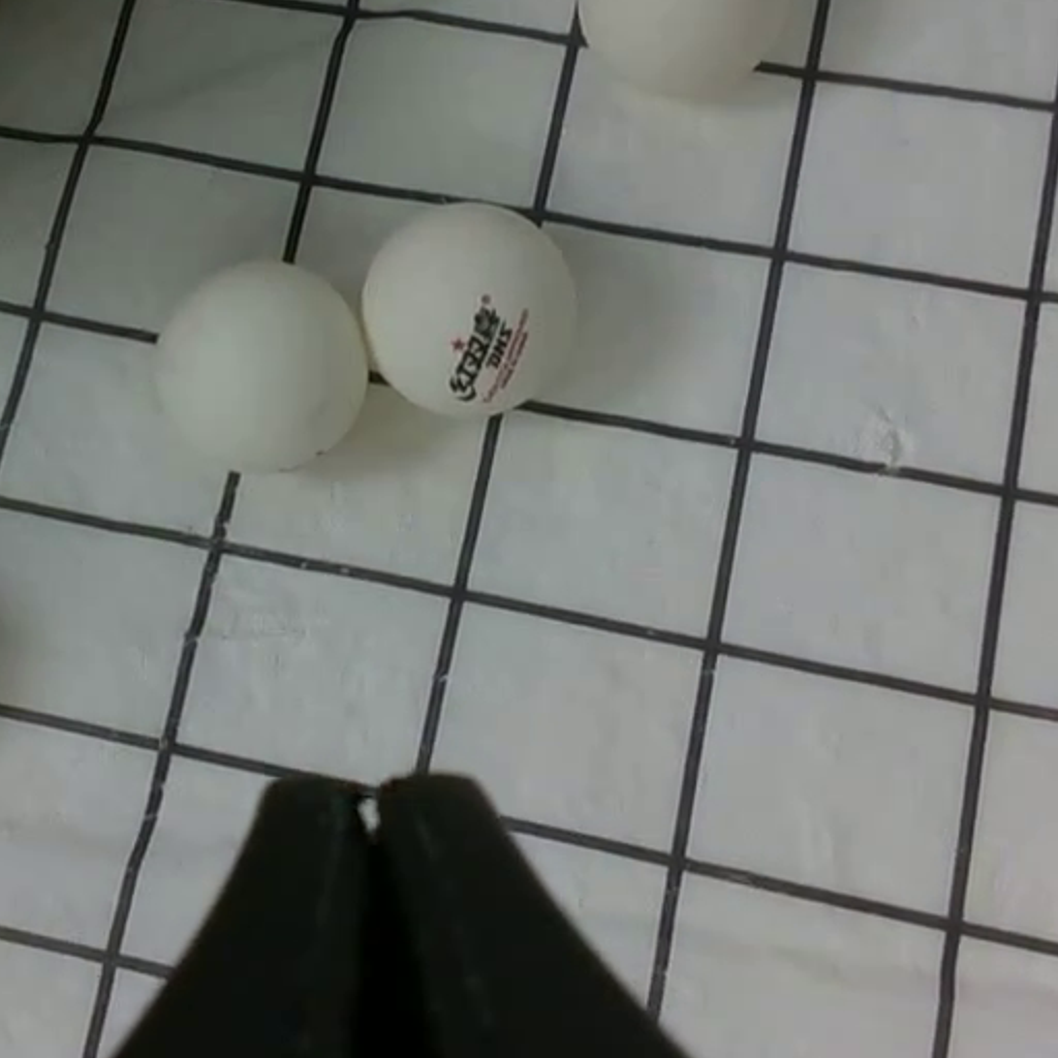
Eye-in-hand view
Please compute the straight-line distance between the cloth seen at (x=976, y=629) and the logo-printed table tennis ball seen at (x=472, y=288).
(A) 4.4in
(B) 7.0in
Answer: A
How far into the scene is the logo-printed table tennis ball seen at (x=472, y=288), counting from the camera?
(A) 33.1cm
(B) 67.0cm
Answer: A
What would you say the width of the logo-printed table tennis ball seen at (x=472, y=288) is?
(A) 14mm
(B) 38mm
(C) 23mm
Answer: B
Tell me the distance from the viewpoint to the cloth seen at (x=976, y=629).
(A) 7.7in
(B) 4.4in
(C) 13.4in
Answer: C
